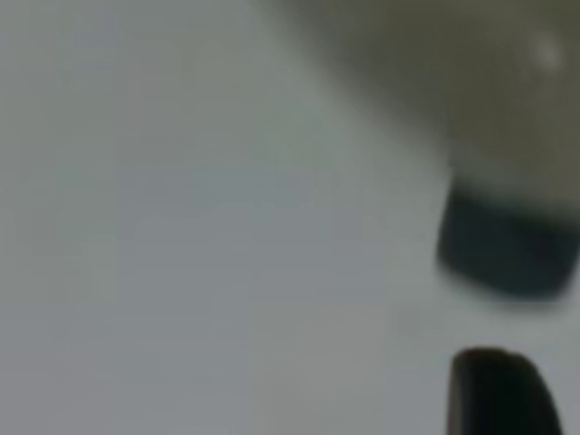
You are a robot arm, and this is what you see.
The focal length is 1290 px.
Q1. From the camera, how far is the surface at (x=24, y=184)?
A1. 276 millimeters, roughly.

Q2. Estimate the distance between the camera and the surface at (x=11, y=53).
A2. 255 millimeters, roughly.

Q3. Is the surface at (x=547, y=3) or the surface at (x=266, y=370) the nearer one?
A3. The surface at (x=547, y=3) is closer.

